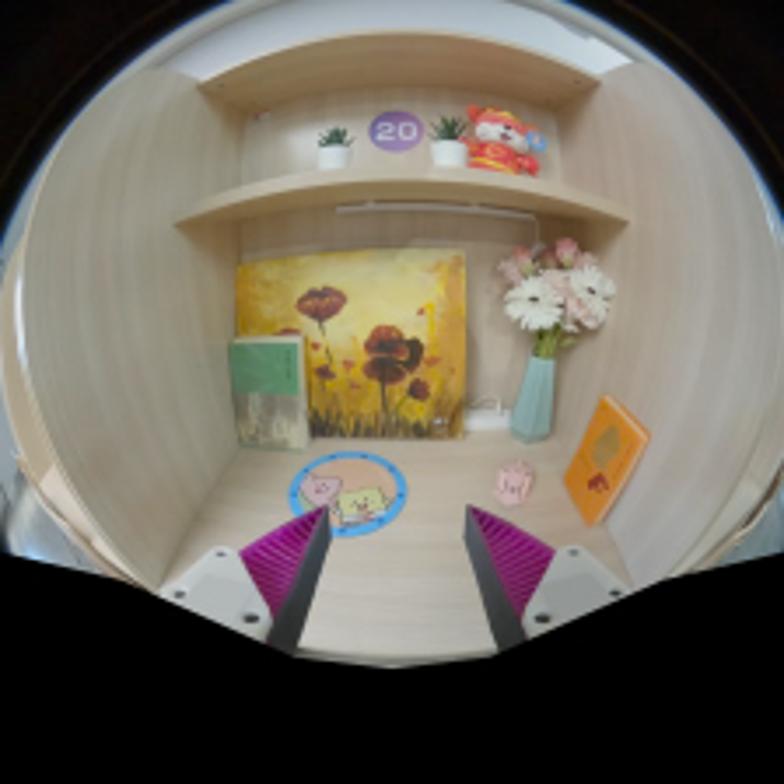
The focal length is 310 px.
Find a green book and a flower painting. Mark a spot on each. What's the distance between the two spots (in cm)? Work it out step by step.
Green book: at (267, 372), depth ≈ 59.8 cm
Flower painting: at (383, 330), depth ≈ 60.3 cm
Gap in the image plane ≈ 25.3 cm
Depth gap = 60.3 − 59.8 = 0.5 cm
Straight-line distance = √(gap in the image plane² + depth gap²) = √(25.3² + 0.5²) = 25.3 cm
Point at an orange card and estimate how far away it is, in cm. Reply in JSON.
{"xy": [614, 446], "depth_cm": 38.0}
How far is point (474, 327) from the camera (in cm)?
66.6
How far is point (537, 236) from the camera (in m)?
0.556
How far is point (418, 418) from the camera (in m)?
0.646
